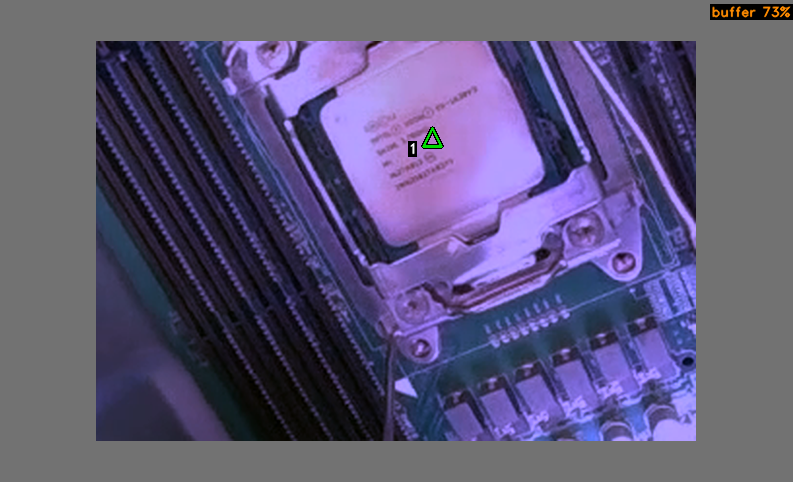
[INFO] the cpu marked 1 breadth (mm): 44
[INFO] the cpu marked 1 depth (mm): 176
